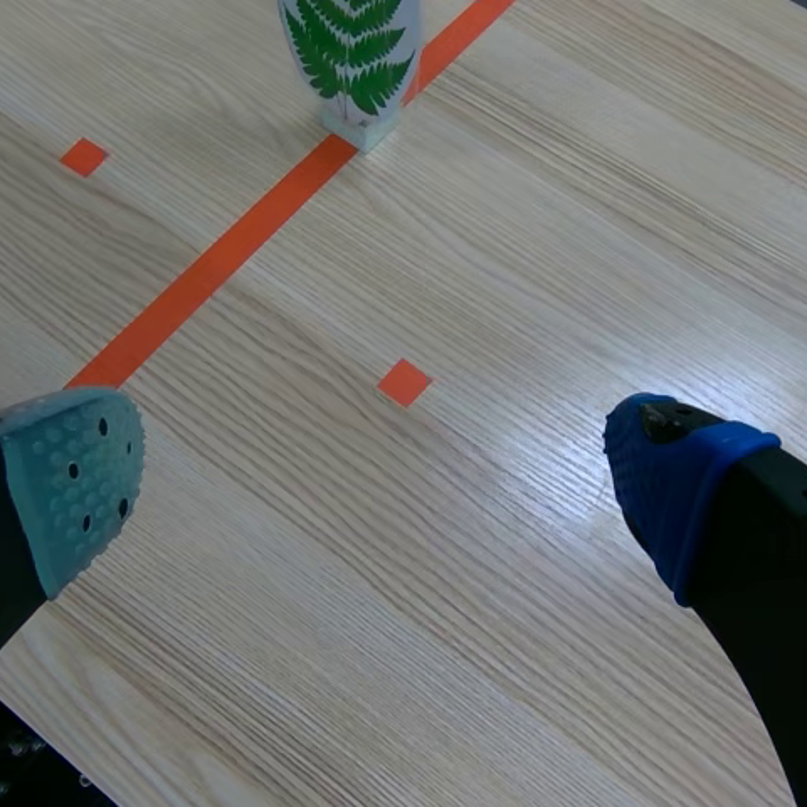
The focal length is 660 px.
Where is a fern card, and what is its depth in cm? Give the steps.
Pixel: (355, 49)
Opposite edges: (298, 63), (416, 63)
Apparent span = 416 - 298 = 118 px
True span ~ 5.9 cm
Depth = focal length * true span / apparent span = 660 * 5.9 / 118 = 33.0 cm
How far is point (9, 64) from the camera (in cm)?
36.9
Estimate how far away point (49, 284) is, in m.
0.323
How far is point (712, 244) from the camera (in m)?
0.370
